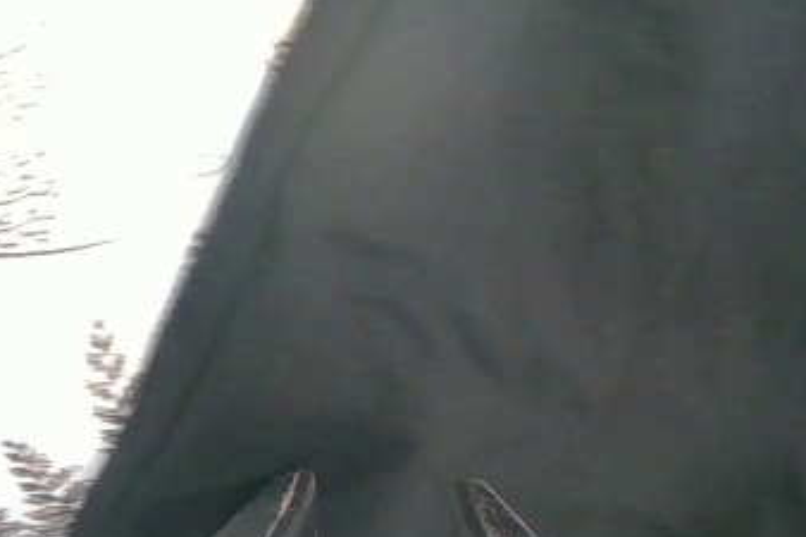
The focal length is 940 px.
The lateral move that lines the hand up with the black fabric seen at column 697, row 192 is 0.054 m to the right.
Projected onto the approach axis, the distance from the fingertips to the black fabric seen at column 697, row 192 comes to 0.047 m.
